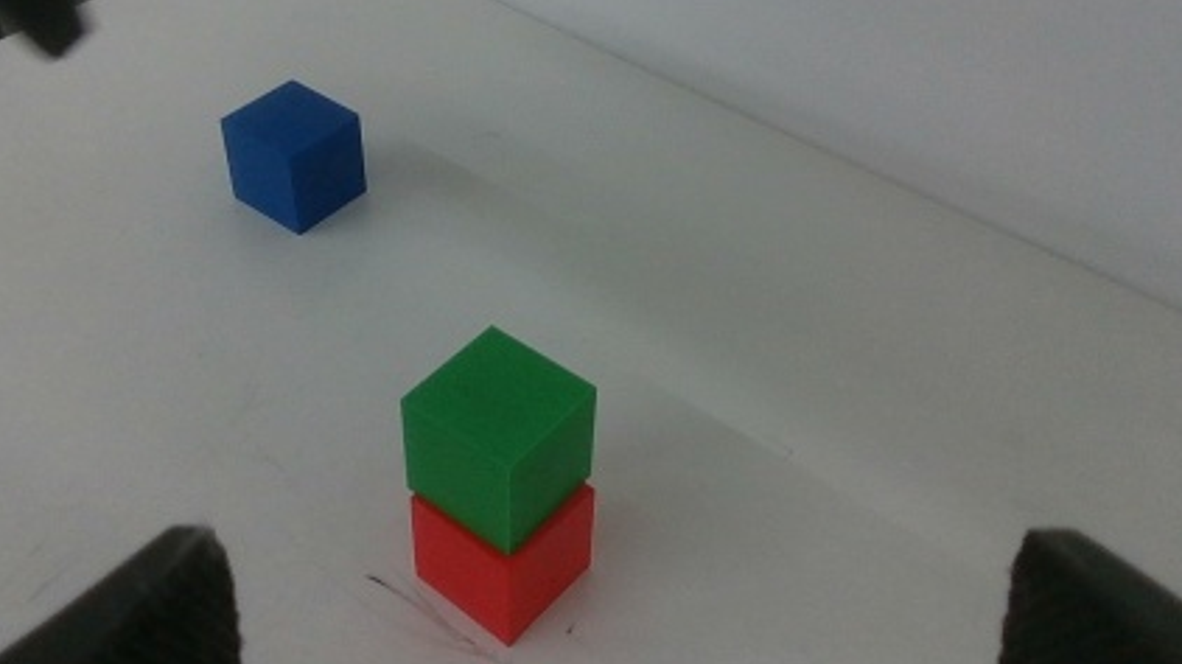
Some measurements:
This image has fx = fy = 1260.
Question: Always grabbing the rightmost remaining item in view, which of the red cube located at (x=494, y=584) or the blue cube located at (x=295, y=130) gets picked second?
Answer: the blue cube

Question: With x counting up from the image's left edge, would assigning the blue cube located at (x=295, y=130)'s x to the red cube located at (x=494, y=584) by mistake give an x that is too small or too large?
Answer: too small

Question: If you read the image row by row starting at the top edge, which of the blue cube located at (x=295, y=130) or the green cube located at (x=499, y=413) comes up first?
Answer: the blue cube

